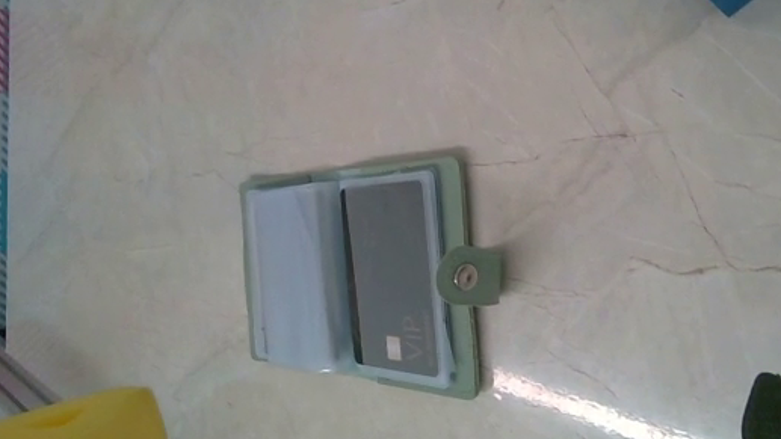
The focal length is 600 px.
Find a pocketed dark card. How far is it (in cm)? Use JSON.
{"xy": [385, 227], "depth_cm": 27.0}
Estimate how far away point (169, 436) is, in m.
0.417
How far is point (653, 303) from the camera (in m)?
0.211
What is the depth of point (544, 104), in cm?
23.4
